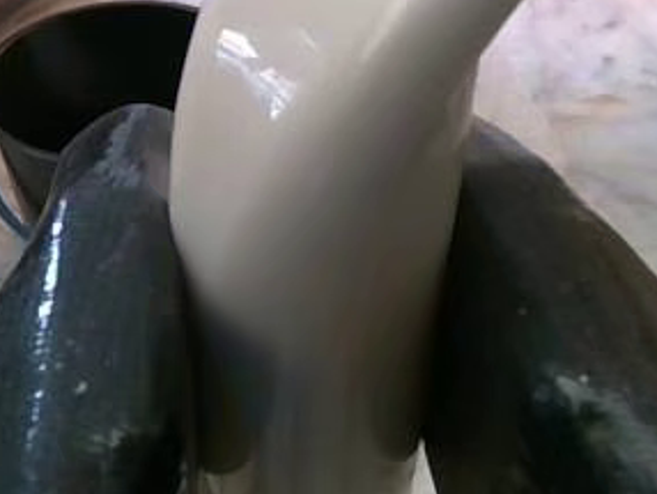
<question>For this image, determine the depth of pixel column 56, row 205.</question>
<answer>0.072 m</answer>
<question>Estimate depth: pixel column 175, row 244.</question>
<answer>0.067 m</answer>
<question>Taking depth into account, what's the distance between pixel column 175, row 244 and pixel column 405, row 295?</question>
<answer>0.017 m</answer>
